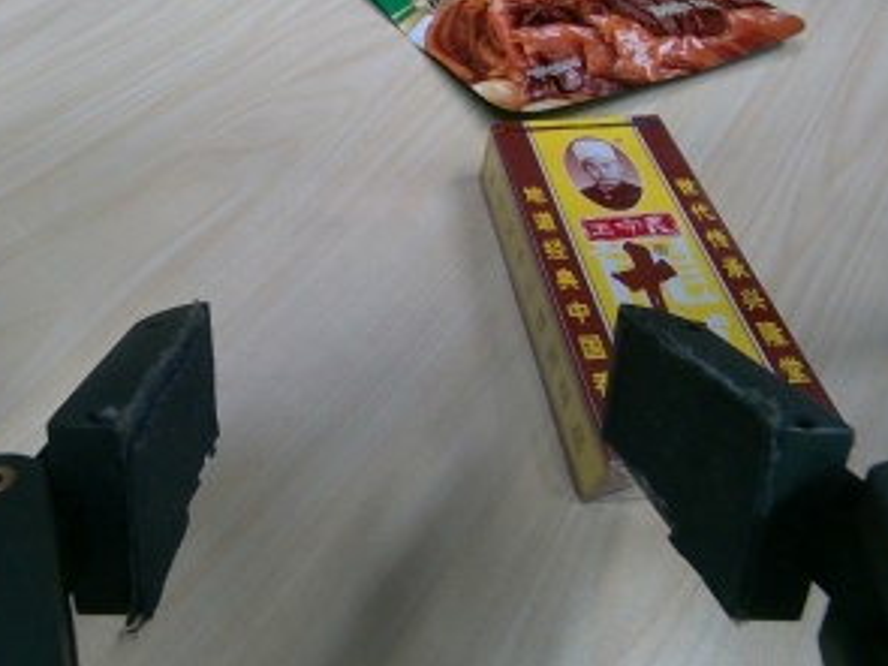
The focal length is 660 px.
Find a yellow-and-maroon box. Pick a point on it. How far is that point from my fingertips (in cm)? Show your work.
Where the fingertips would meet: at (411, 351), depth ~ 11.4 cm
Yellow-and-maroon box: at (615, 236), depth ~ 18.4 cm
Forward = object depth - fingertip depth = 18.4 - 11.4 = 7.0 cm
Right of the fingertips ~ 6.4 cm
Down from the fingertips ~ -2.8 cm
Straight-line distance = sqrt(forward**2 + right**2 + down**2) = sqrt(7.0**2 + 6.4**2 + (-2.8)**2) = 9.9 cm
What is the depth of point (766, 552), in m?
0.071
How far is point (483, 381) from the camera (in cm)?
18.2
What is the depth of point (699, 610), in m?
0.147
